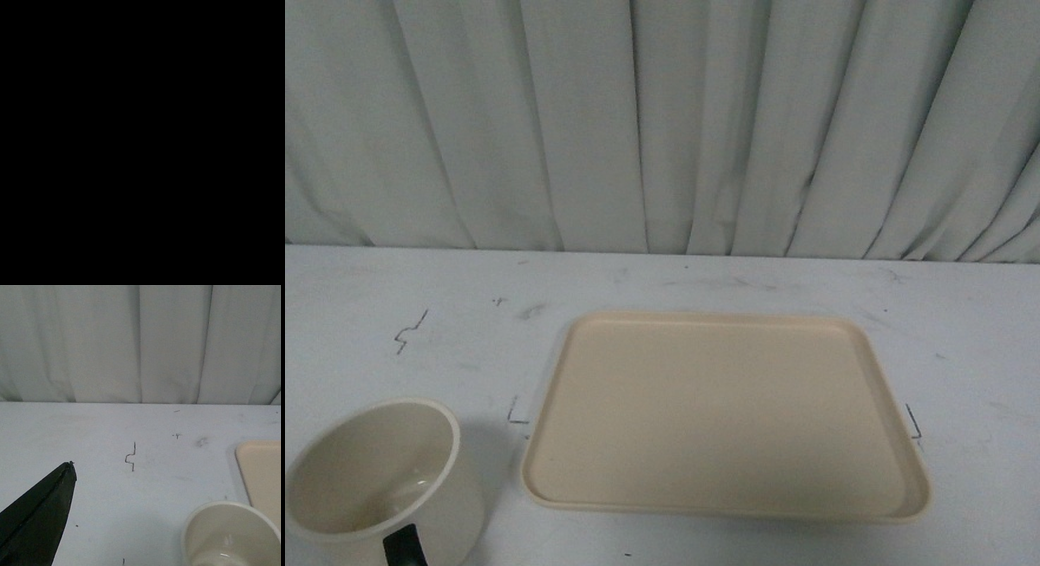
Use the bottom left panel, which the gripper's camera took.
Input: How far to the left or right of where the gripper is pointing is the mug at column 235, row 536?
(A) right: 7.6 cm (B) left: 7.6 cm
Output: (A) right: 7.6 cm
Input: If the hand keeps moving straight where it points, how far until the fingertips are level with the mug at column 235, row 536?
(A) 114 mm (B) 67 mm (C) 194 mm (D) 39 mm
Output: (A) 114 mm
